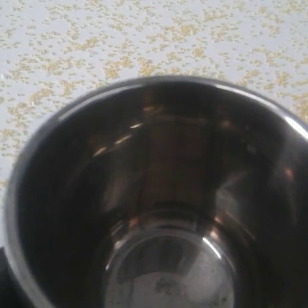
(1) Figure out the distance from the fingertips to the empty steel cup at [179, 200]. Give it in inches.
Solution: Distance is 0.7 inches.
